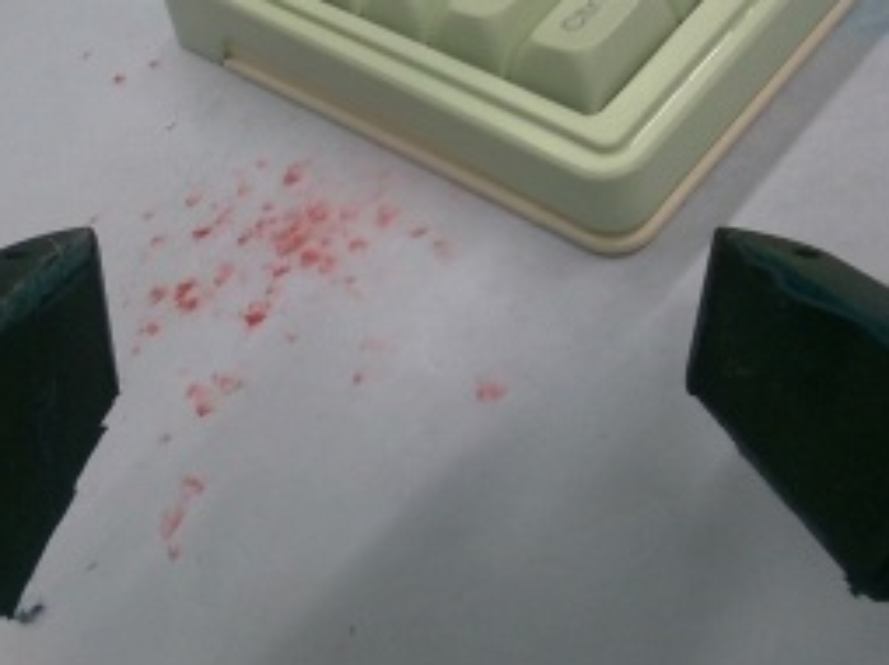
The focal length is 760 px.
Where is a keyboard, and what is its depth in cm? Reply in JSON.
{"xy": [551, 43], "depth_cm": 12.0}
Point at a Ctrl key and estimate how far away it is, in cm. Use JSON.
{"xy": [607, 22], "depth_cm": 11.9}
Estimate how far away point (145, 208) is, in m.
0.185
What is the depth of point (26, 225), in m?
0.200
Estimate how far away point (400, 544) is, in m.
0.119
